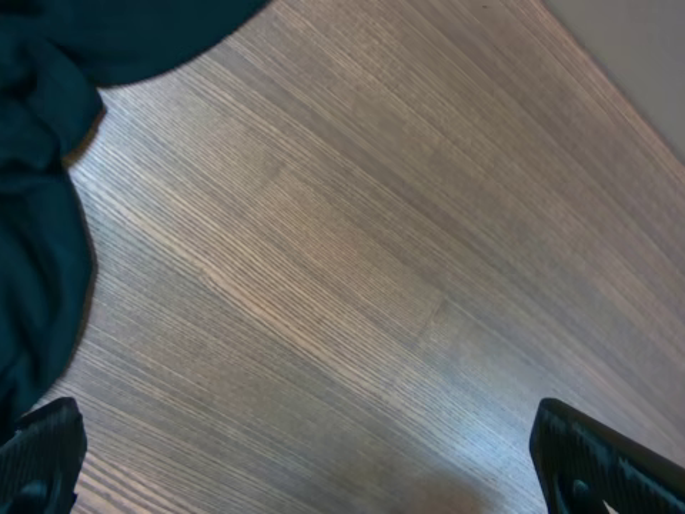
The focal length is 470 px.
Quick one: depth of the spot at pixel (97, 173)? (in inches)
10.9
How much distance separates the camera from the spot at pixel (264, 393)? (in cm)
31.2
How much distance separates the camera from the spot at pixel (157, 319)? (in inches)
11.3
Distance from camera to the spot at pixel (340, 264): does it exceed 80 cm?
No.
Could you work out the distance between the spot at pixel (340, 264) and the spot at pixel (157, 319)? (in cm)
13.1
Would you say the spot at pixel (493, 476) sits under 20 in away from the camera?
Yes.
